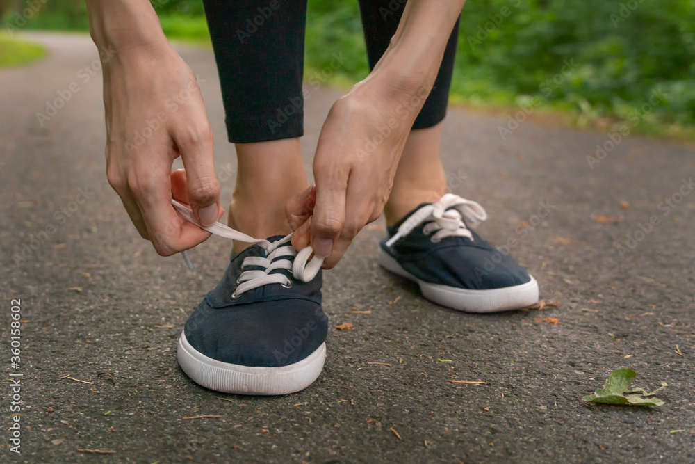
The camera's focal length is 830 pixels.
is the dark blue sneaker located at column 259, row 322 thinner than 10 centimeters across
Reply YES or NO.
YES

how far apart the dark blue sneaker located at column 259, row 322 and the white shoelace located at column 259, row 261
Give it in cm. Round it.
5 centimeters

